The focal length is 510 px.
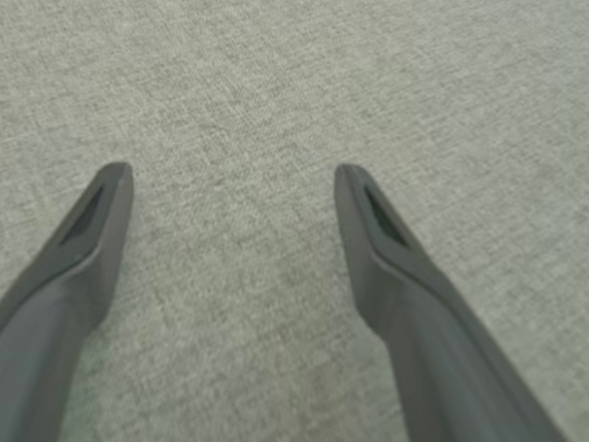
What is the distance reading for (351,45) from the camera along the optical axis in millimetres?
155

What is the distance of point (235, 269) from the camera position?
4.10 inches

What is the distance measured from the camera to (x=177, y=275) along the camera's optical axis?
100 mm

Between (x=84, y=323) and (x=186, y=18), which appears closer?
(x=84, y=323)

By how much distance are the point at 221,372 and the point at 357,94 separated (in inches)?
3.38

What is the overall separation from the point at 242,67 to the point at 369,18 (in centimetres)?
5.4

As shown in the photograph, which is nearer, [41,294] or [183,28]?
[41,294]

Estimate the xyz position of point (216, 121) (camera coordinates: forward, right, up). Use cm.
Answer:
(12.5, -1.9, 2.6)

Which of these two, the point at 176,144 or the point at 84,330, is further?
the point at 176,144

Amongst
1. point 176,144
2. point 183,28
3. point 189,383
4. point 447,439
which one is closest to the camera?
point 447,439

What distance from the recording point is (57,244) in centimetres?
8.0

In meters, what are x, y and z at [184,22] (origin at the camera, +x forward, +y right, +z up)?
(0.146, -0.033, 0.061)

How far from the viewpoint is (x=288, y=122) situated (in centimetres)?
13.1

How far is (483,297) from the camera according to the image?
4.52 inches

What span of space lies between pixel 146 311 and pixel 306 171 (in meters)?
0.051

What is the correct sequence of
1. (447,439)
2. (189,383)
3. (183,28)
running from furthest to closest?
(183,28) → (189,383) → (447,439)

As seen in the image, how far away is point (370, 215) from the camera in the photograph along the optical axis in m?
0.091

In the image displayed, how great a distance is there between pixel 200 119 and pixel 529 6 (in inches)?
5.65

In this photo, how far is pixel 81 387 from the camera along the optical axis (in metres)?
0.085

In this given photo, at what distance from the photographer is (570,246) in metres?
0.128

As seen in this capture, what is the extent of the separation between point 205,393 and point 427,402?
38mm

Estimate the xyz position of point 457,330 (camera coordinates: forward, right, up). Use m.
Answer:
(0.073, 0.022, -0.014)
